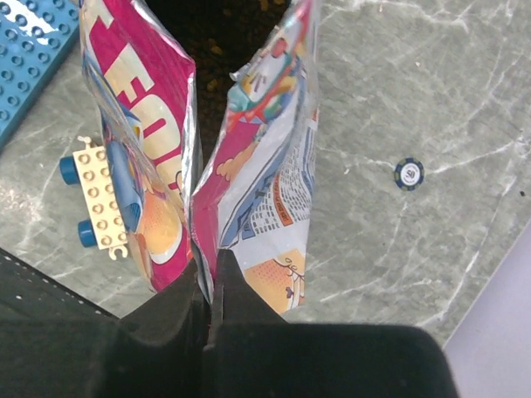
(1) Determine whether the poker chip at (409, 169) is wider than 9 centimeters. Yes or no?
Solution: no
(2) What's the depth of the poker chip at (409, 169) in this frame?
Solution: 45.5 centimeters
